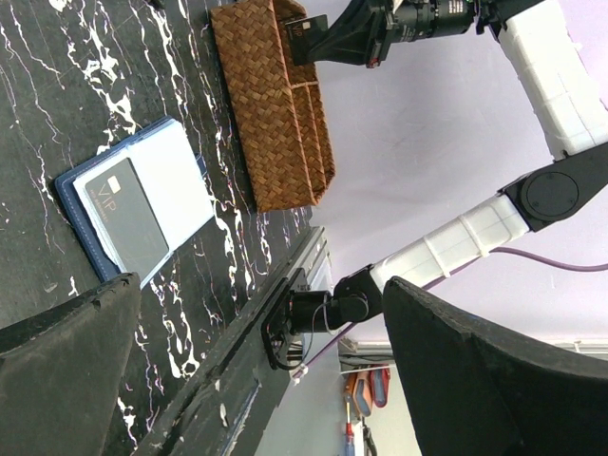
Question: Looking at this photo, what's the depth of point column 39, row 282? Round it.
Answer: Close to 9 inches.

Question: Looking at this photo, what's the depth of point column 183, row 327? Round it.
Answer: Close to 14 inches.

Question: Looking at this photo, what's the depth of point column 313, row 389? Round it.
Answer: Close to 28 inches.

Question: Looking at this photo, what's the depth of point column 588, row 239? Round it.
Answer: Close to 30 inches.

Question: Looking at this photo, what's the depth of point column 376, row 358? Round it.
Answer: Close to 36 inches.

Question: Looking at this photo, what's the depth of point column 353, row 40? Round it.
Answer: Close to 21 inches.

